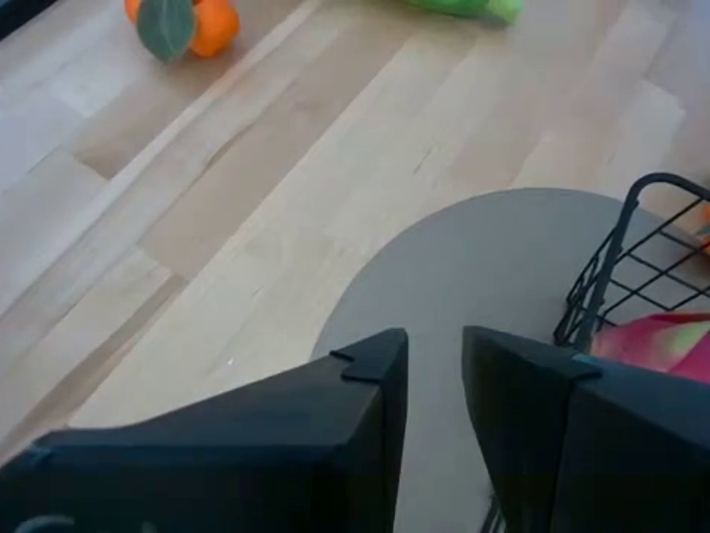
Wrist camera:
Pixel x=311, y=58 vs pixel x=687, y=387: is the first one farther from the camera?
Yes
I'd like to know which is nearer the camera: pixel x=107, y=356 or pixel x=484, y=351. Reply in plain English.
It looks like pixel x=484, y=351 is nearer.
what depth is pixel x=182, y=98 at
A rough figure will do. Reply in plain English.
Approximately 37 centimetres.
How far back from the lens is pixel x=119, y=24? A rough figure will do. Reply in plain English.
About 39 centimetres from the camera.
Please report the distance between the lens and pixel x=398, y=245. A rough figure will do. Reply in plain English.
About 34 centimetres.
Measure how far pixel x=398, y=245 and pixel x=687, y=387 are from each other. A rough figure will do. Reply in plain English.
About 28 centimetres.
